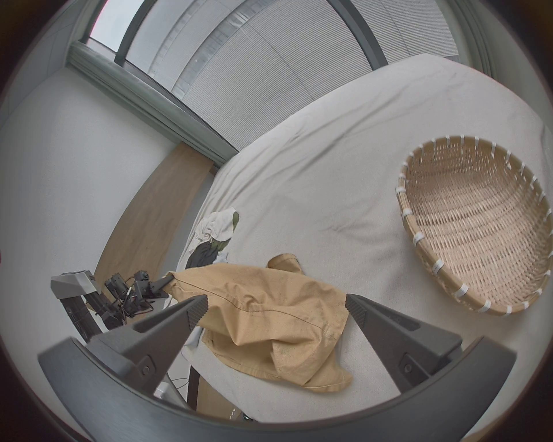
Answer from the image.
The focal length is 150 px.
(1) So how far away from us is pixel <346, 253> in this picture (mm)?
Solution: 256 mm
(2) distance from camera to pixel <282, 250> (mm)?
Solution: 369 mm
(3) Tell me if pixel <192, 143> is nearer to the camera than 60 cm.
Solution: Nope
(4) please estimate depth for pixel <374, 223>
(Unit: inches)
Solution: 9.6 in
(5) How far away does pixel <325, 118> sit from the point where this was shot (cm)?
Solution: 57.2 cm
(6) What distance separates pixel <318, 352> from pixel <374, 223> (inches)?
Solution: 9.0 in
